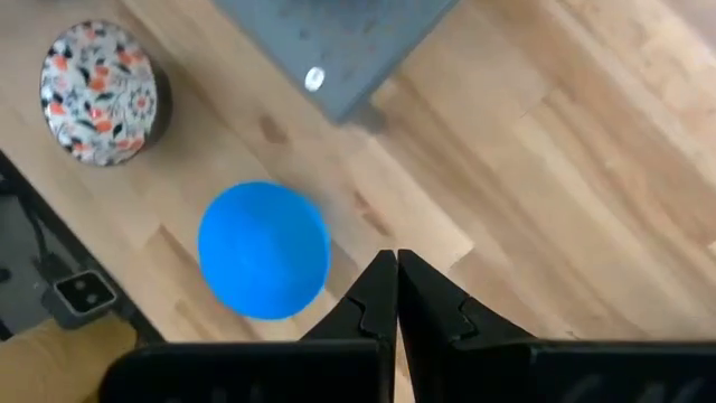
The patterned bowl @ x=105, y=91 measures 0.109m across.
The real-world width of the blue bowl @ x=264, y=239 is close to 0.118m.
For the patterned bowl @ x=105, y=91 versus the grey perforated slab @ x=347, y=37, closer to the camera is the grey perforated slab.
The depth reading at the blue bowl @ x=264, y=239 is 0.333m.
